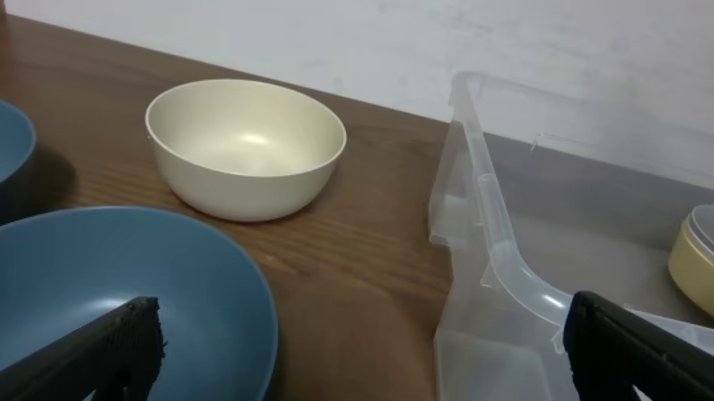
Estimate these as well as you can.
**Question:** is the cream bowl at x=246, y=139 closer to the camera than the blue bowl at x=52, y=269 or farther? one word please
**Answer:** Farther.

**Question:** Would the gripper, opening to 7.3 centimeters, be wide enough for the cream bowl at x=246, y=139? Reply YES or NO.
**Answer:** NO.

**Question:** On screen, is the blue bowl at x=52, y=269 positioned down or up compared with the cream bowl at x=246, y=139?
**Answer:** Down.

